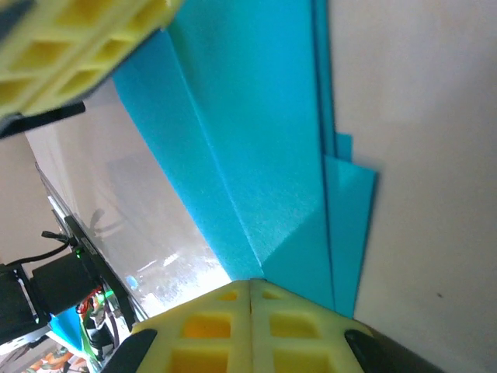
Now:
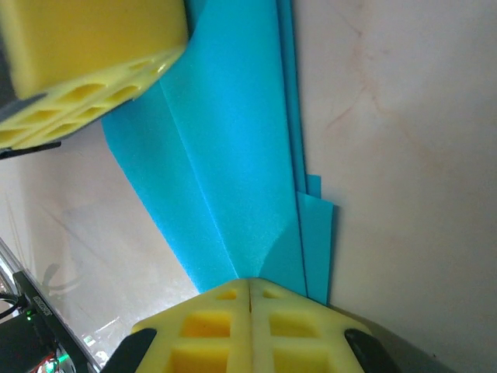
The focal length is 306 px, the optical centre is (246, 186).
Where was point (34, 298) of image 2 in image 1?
[82, 239]
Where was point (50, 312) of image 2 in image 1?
[95, 252]
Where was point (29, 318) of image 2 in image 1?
[78, 256]
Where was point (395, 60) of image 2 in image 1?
out of view
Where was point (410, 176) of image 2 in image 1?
[416, 53]
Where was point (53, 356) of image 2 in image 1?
[101, 289]
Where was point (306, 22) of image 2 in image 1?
out of view
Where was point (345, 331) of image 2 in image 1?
on the gripper
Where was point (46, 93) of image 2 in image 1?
moved
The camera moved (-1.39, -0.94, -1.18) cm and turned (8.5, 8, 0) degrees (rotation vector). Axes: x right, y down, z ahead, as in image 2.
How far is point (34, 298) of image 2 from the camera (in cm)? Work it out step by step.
Match in image 1: (82, 239)
Lens distortion: small
Without the rotation = (82, 239) rotated by (-8.5, -8, 0) degrees = (14, 295)
Parallax in x = 14 - 34 = -20 px
Pixels from centre = 14 - 246 = -232 px
Depth = (focal length * move right - pixels from centre * move ahead) / parallax = (306 * (-1.39) - (-232) * (-1.18)) / (-20) = (-425.34 - 273.76) / (-20) = -699.1 / (-20) = 35.0 cm
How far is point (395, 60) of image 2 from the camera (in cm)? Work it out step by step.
Match in image 1: out of view, so can't triangulate
Depth by eye: about 5.3 cm
